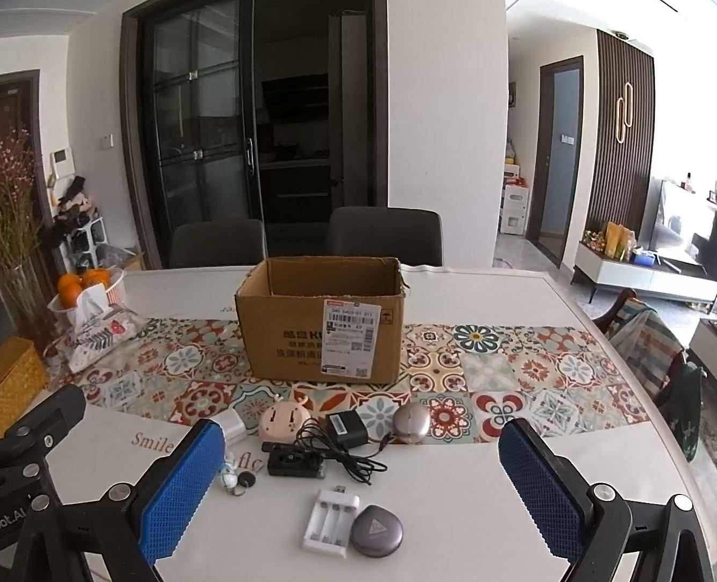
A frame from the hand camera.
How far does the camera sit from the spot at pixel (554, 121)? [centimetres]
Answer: About 292.9 centimetres
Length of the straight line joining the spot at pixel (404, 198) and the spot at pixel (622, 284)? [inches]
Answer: About 78.3 inches
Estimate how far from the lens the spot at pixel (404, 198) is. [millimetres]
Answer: About 1649 millimetres
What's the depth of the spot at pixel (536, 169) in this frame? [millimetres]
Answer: About 3235 millimetres
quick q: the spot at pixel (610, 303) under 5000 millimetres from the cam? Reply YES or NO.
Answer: YES
